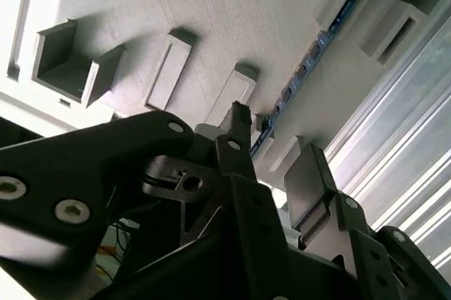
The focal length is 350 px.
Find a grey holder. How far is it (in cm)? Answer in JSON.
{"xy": [75, 77], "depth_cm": 22.7}
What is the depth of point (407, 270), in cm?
11.2
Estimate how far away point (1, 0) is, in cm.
22.5
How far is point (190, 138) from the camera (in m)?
0.111
